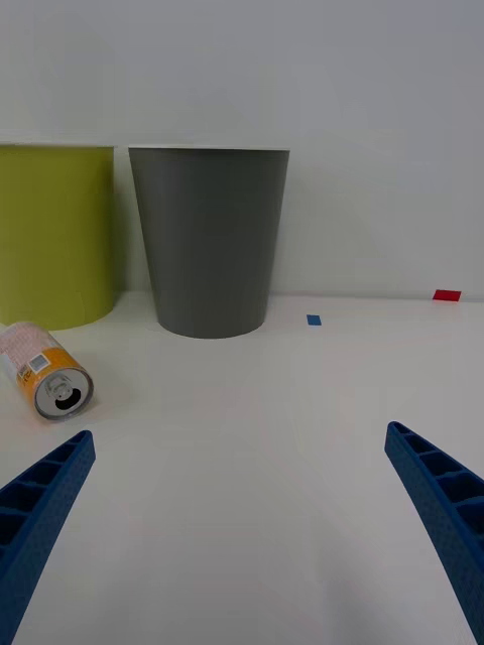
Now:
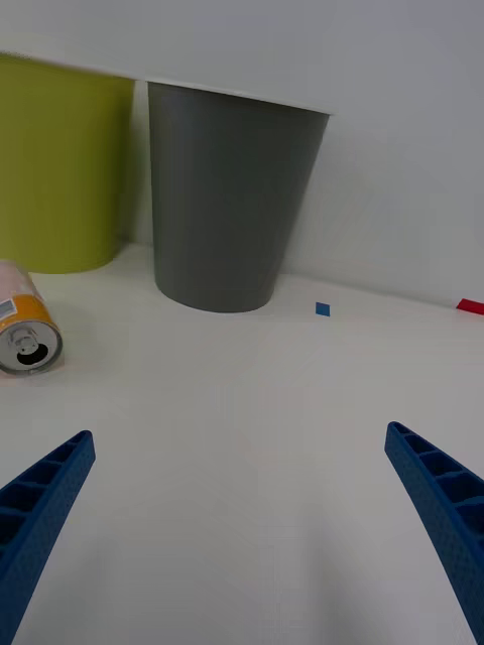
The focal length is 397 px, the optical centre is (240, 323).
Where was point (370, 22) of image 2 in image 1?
[307, 70]
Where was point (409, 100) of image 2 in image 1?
[353, 127]
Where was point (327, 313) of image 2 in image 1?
[318, 323]
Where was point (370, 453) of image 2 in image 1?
[379, 432]
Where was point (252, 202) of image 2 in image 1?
[235, 235]
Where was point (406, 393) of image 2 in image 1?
[402, 378]
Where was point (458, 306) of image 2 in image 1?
[434, 298]
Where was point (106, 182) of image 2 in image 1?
[100, 240]
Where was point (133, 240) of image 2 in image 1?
[130, 288]
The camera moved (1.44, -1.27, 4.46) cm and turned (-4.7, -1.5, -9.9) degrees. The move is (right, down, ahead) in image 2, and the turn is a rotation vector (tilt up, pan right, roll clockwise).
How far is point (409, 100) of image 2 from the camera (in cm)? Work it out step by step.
Match in image 1: (353, 127)
Lens distortion: small
With the camera's turn undone = (353, 127) rotated by (4.7, 1.5, 9.9) degrees = (406, 108)
Shift in y = 108 - 100 = 8 px, too small to triangulate
Depth by eye ~ 49.6 cm
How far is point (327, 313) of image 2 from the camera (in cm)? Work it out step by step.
Match in image 1: (318, 323)
Lens distortion: small
With the camera's turn undone = (318, 323) rotated by (4.7, 1.5, 9.9) degrees = (331, 305)
Shift in y = 305 - 313 = -8 px, too small to triangulate
Depth by eye ~ 52.1 cm
